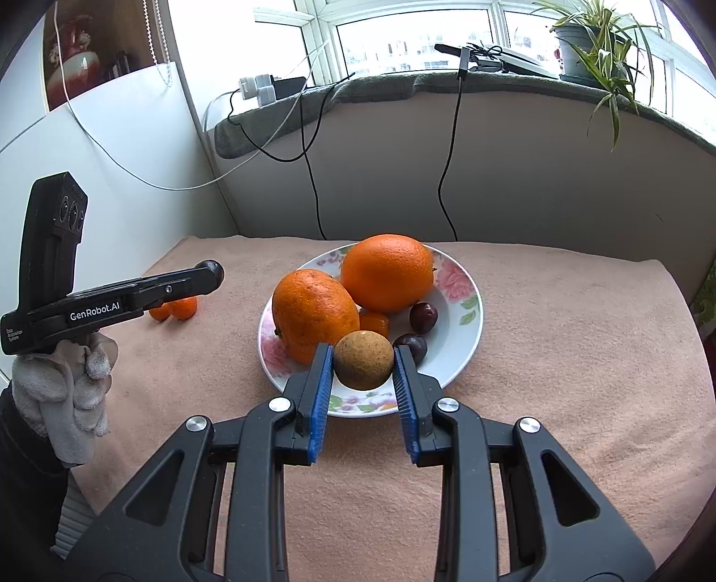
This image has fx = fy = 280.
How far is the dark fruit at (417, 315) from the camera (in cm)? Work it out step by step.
Real size ≈ 2.2 cm
Opposite edges: (409, 311), (434, 324)
Size in the image = √((434 − 409)² + (324 − 311)²) = 28 px
Depth = focal length × real size ÷ size in the image = 280 × 2.2 ÷ 28 = 22.0 cm
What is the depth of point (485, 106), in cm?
29.0
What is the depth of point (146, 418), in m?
0.189
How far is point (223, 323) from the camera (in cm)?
27.6
